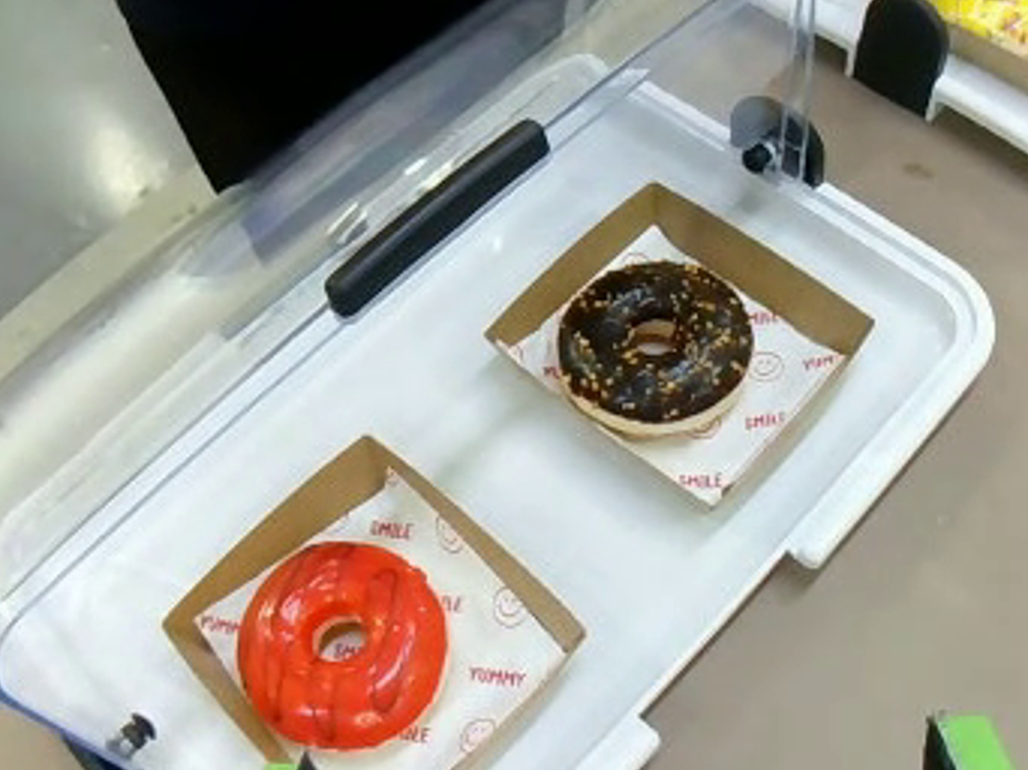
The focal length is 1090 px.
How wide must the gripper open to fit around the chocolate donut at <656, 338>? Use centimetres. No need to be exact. Roughly 9 cm.
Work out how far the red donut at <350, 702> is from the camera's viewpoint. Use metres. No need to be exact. The camera is 0.43 m from the red donut at <350, 702>.
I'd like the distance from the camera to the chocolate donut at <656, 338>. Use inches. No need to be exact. Somewhere near 20 in.
